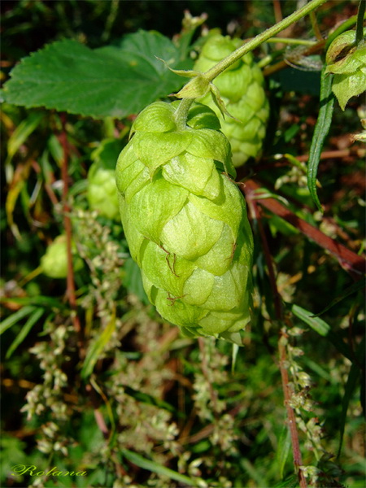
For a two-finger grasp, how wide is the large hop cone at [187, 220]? 2.2 cm.
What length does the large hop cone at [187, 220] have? 4.3 cm.
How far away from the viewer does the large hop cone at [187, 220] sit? 12.5 cm.
